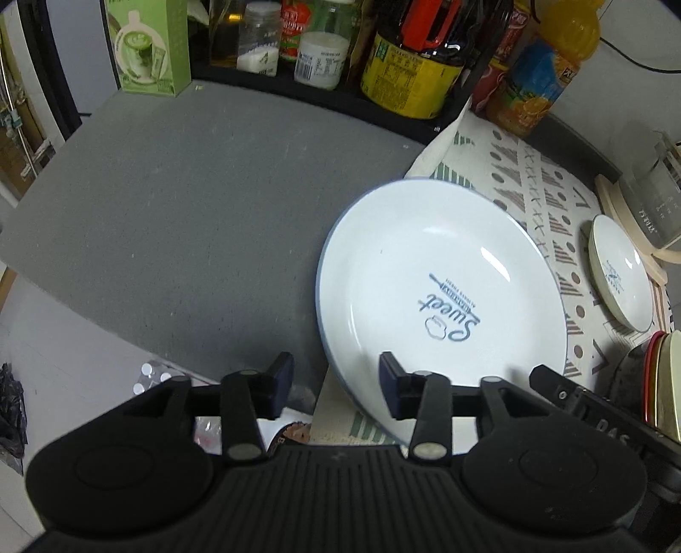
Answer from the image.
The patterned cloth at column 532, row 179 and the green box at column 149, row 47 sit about 48 centimetres from each other.
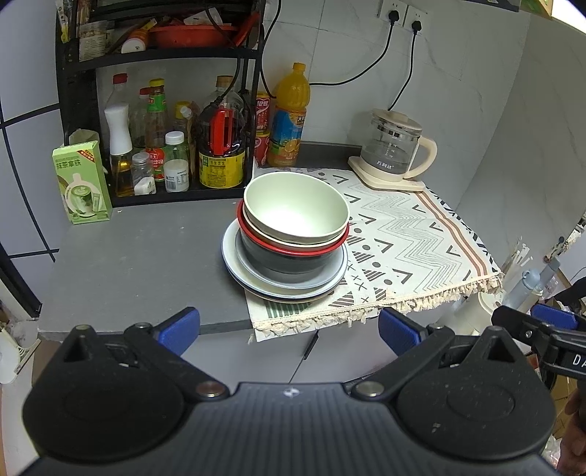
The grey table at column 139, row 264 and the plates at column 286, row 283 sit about 25 centimetres from each other.
